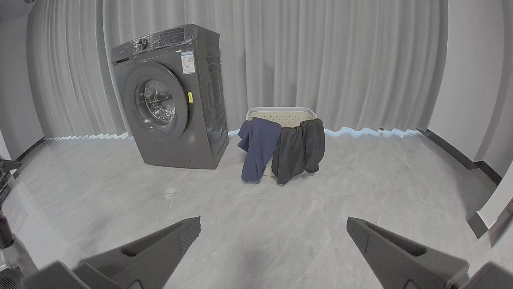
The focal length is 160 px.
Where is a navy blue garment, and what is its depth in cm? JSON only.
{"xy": [260, 134], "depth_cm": 76.1}
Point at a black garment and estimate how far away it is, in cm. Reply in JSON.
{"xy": [300, 147], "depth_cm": 78.9}
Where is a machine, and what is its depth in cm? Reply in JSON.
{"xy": [167, 72], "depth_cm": 66.5}
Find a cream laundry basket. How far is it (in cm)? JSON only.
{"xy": [288, 116], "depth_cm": 101.0}
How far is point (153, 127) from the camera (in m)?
0.849
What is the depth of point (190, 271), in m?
0.452
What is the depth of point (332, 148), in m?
1.229
